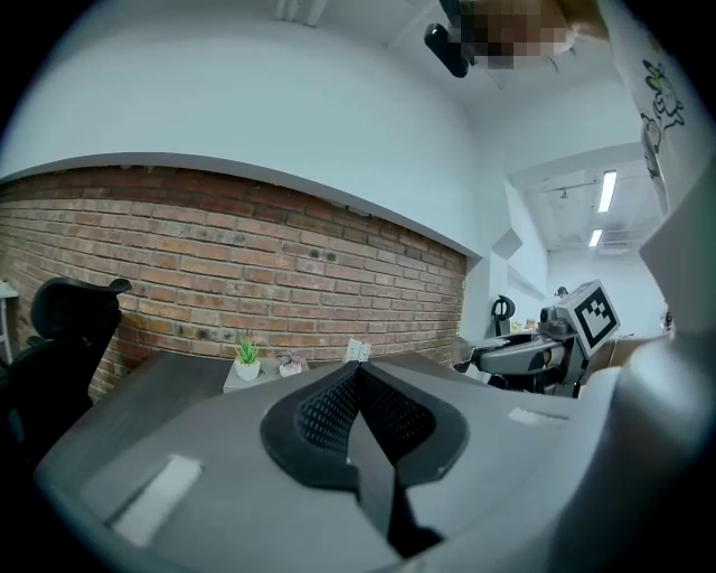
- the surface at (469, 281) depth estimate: 1.14m
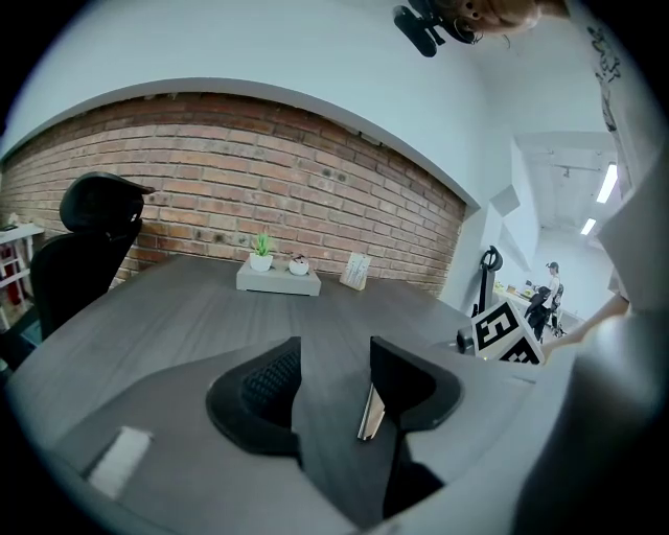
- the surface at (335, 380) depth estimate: 0.21m
